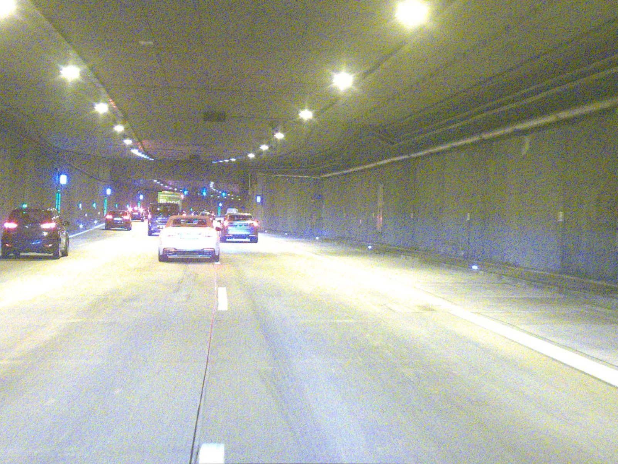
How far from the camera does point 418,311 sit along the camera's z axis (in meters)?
19.9

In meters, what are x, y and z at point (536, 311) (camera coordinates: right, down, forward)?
(3.42, 1.19, 19.99)

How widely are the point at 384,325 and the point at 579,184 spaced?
12384 millimetres

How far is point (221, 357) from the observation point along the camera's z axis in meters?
13.7

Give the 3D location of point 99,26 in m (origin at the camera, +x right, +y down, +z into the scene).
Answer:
(-4.13, -4.02, 25.95)

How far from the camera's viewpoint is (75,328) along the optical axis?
55.4 ft

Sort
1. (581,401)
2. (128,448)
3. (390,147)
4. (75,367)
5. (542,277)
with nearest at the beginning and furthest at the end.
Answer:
(128,448) → (581,401) → (75,367) → (542,277) → (390,147)

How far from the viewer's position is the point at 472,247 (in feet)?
131

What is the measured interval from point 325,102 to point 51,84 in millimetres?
8628

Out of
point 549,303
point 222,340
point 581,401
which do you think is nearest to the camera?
point 581,401

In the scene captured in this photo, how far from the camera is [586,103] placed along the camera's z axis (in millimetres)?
28287

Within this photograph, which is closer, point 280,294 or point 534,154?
point 280,294

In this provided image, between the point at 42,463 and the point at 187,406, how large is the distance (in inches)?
95.2

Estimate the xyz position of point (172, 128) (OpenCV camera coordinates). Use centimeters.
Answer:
(-669, -500, 6451)

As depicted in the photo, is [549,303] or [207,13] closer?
[549,303]

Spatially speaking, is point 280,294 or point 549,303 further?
point 280,294

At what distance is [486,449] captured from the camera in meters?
8.41

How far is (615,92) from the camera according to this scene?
26.2m

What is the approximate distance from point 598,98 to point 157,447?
67.9 feet

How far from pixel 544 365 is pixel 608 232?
541 inches

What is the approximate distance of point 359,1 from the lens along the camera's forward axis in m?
21.6

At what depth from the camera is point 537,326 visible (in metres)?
17.5

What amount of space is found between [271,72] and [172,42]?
5.77m
